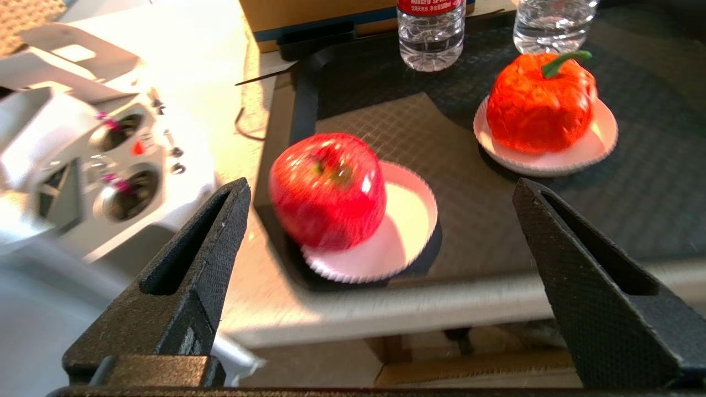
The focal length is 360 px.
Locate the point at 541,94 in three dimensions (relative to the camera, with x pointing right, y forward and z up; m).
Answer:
(0.140, 0.262, 0.079)

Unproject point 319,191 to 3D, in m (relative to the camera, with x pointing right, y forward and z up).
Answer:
(-0.022, 0.229, 0.006)

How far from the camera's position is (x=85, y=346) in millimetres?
65

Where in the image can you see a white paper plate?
(402, 231)

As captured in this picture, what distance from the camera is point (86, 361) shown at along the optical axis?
0.063 meters

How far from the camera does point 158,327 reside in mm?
69

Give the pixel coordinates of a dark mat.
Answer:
(420, 122)

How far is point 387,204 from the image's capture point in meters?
0.287

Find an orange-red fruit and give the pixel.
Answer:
[540, 102]

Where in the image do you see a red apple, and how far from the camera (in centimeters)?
[328,189], 22.9 centimeters

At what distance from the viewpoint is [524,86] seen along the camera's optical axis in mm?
269

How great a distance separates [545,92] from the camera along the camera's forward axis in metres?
0.262

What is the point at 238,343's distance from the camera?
10.70 inches

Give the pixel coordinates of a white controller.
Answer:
[111, 160]

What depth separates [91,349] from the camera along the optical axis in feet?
0.213
